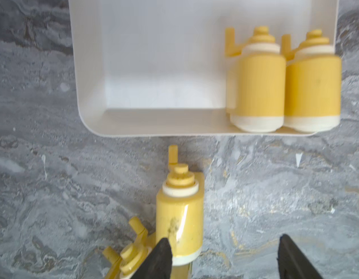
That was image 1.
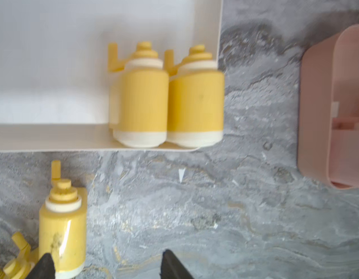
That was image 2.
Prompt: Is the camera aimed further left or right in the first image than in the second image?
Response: Left

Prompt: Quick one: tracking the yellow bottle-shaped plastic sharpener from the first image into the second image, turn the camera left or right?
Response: Left

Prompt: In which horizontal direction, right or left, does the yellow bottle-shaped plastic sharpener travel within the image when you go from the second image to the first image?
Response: Right

